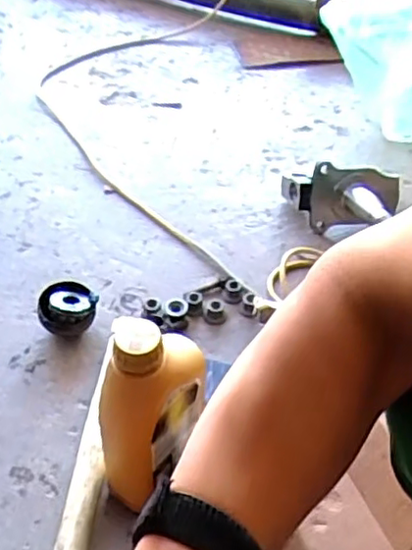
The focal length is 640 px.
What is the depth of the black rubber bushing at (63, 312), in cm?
81.0
